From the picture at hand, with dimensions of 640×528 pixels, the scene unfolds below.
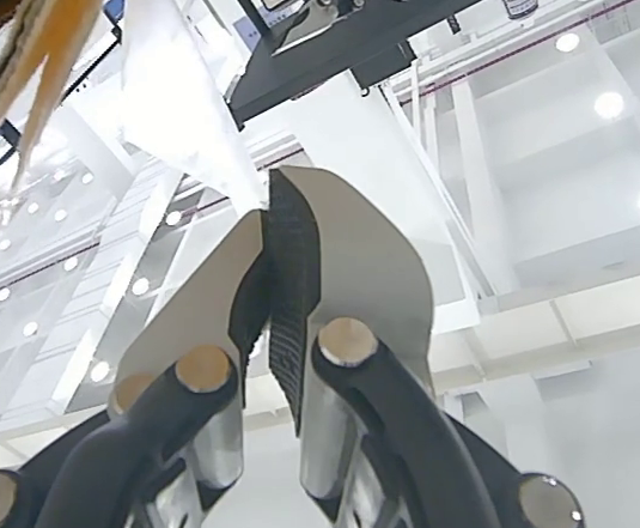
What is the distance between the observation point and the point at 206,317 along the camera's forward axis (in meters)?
0.094

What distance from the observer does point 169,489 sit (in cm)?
7.6

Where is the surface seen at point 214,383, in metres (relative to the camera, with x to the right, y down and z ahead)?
(-0.015, 0.017, 0.081)

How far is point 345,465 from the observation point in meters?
0.085

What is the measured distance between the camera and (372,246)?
9.8cm

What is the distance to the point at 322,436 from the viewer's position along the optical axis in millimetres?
87

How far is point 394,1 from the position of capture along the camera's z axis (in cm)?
81.1

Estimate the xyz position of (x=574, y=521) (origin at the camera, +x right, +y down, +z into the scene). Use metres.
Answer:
(0.029, 0.030, 0.071)

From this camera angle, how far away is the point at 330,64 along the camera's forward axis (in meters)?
0.826

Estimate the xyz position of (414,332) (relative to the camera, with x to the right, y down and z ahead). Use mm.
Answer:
(14, 11, 90)

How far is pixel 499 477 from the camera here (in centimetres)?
7.6

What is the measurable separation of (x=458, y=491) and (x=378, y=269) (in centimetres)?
3.6

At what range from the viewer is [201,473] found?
82mm
